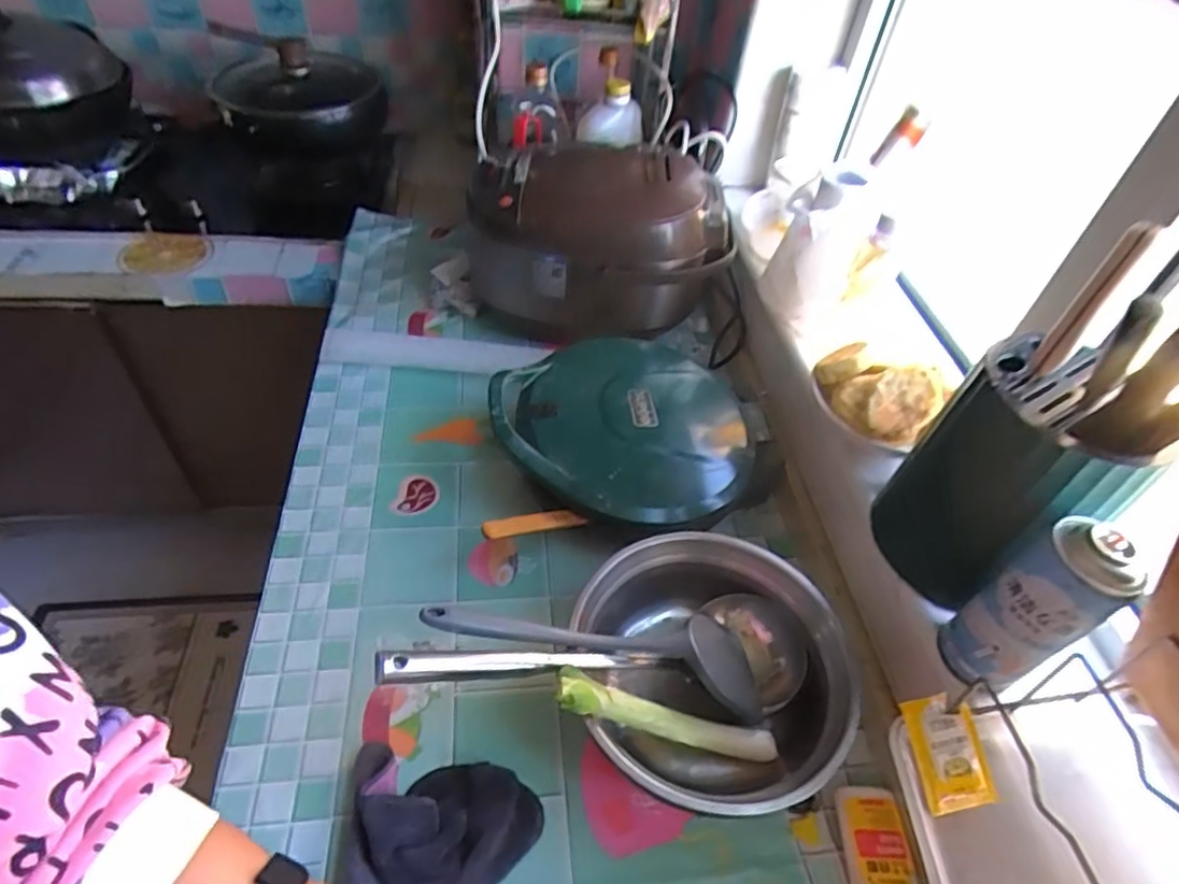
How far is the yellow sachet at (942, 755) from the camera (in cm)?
49.7
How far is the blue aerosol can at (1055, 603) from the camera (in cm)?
50.4
